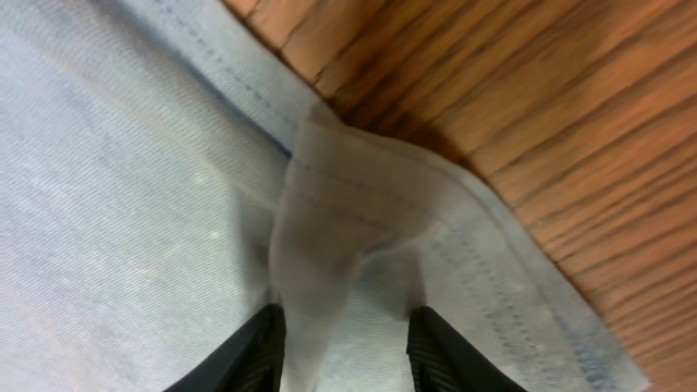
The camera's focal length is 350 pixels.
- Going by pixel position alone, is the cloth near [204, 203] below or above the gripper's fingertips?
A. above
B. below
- A. above
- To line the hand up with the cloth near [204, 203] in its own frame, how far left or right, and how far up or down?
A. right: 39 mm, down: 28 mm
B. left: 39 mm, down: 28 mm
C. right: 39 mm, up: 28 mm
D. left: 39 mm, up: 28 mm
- D. left: 39 mm, up: 28 mm
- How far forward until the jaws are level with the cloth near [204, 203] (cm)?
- 1.6 cm
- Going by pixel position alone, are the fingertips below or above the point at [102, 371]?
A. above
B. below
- A. above
